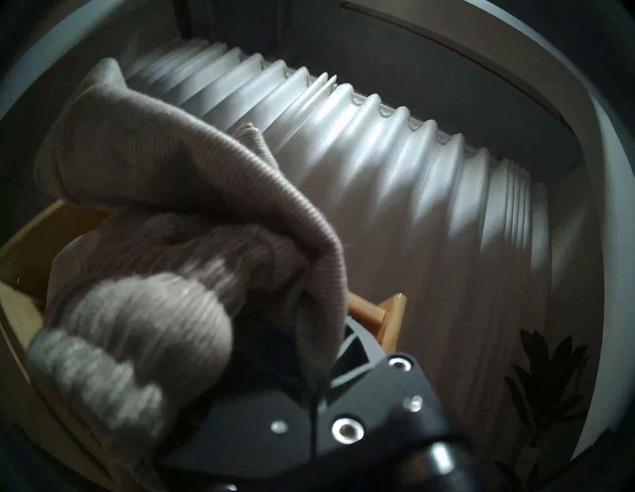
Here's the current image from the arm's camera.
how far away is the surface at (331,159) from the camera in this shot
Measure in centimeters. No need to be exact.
About 144 centimeters

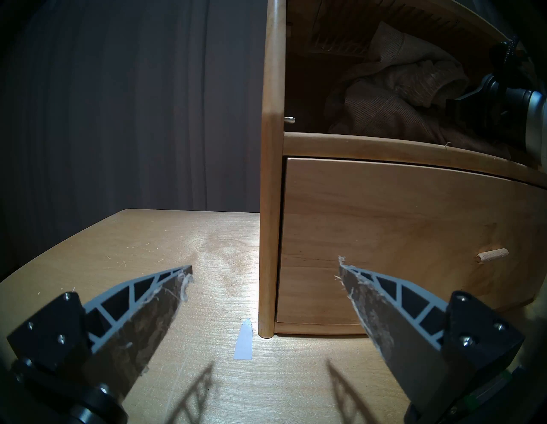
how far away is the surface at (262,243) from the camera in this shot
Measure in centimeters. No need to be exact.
About 15 centimeters

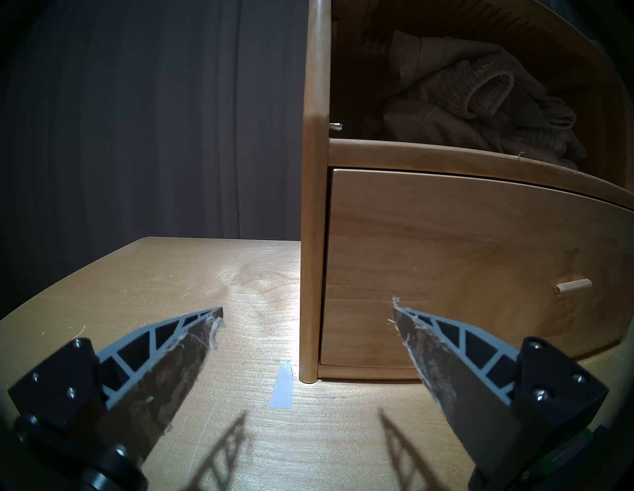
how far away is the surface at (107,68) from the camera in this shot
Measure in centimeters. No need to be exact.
About 67 centimeters

